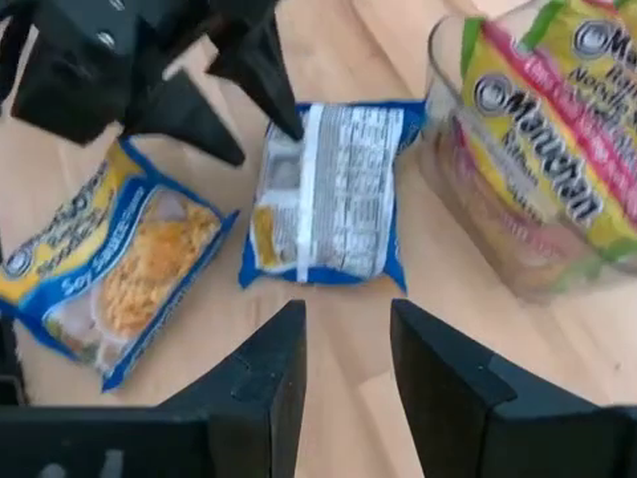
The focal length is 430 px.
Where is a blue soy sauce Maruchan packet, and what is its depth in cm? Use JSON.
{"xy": [93, 280], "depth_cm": 25.9}
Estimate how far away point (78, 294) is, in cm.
25.7
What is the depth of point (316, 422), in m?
0.262
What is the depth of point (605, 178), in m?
0.194
